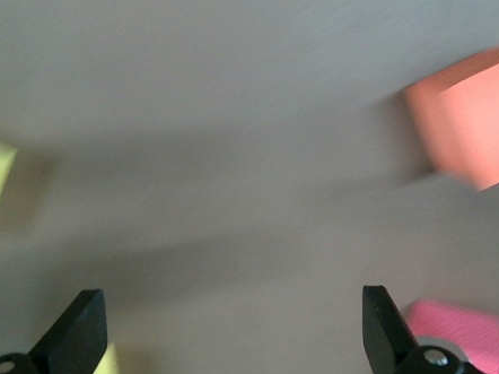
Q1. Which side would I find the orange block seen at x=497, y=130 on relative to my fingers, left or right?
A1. Right

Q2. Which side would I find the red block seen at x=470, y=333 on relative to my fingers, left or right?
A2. Right

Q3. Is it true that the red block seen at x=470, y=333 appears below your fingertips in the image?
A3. Yep

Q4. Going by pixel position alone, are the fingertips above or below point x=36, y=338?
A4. Above

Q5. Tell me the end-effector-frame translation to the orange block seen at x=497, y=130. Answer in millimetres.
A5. 141 mm to the right, 54 mm up and 82 mm forward

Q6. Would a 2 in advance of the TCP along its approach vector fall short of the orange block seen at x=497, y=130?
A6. Yep

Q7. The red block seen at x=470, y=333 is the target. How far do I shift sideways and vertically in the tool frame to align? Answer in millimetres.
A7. 146 mm to the right and 81 mm down

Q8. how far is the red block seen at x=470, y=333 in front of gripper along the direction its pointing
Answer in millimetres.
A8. Around 106 mm

